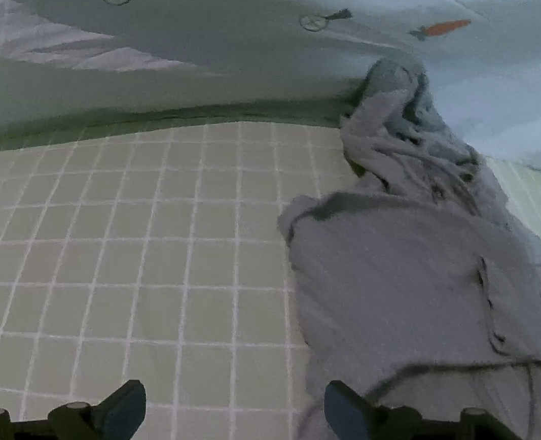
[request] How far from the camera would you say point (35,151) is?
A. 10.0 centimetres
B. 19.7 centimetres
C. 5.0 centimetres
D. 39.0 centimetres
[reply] D.
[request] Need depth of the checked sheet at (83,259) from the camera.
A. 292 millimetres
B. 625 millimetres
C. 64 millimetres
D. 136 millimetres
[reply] A.
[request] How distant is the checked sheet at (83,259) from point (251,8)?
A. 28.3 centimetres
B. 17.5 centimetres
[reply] A.
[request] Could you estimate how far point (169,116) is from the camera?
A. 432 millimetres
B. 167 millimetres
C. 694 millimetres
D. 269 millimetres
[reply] A.
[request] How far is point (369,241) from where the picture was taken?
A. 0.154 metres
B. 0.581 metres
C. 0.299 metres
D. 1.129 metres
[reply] C.
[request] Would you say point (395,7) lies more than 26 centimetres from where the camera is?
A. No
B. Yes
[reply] B.
